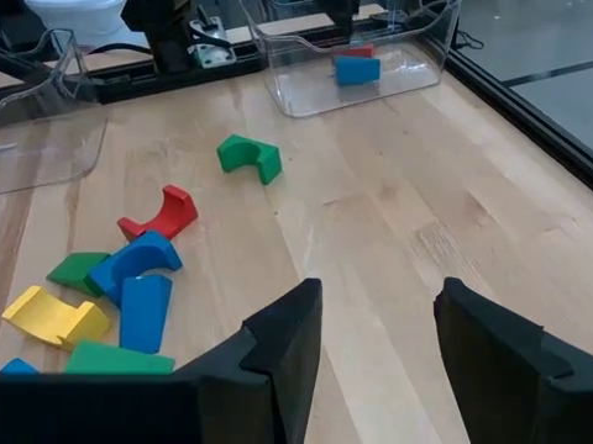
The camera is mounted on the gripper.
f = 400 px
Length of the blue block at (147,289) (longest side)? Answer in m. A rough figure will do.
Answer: I'd say 0.06 m.
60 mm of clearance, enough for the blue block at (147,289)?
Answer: yep
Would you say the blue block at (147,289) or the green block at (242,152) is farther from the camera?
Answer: The green block is farther.
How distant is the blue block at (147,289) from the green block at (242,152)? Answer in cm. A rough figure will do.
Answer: Close to 18 cm.
